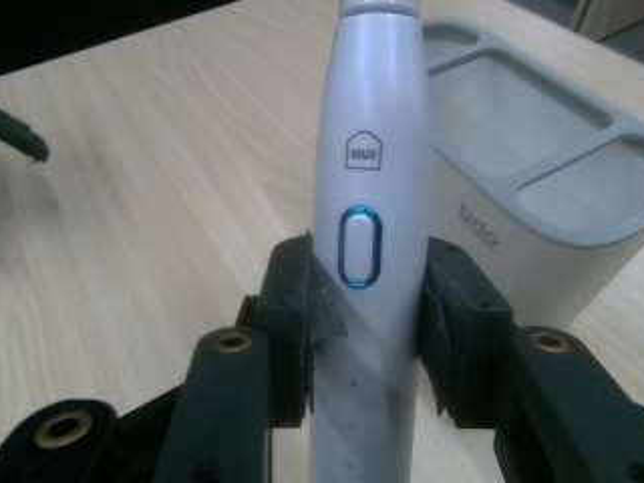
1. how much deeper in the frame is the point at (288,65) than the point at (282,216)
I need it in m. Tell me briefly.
The point at (288,65) is 0.114 m farther back.
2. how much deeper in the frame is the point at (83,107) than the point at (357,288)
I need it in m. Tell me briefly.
The point at (83,107) is 0.300 m farther back.
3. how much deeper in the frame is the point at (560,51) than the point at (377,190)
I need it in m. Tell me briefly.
The point at (560,51) is 0.328 m farther back.
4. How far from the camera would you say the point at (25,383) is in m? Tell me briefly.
I'd say 0.235 m.
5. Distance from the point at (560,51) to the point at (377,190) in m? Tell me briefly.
My estimate is 0.428 m.
